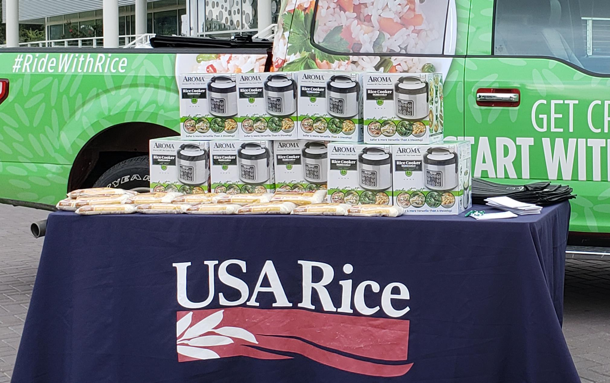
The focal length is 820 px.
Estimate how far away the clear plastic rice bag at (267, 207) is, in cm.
309.4
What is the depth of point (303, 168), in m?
3.385
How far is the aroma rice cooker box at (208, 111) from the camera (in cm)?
343.9
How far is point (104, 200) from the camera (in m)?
3.268
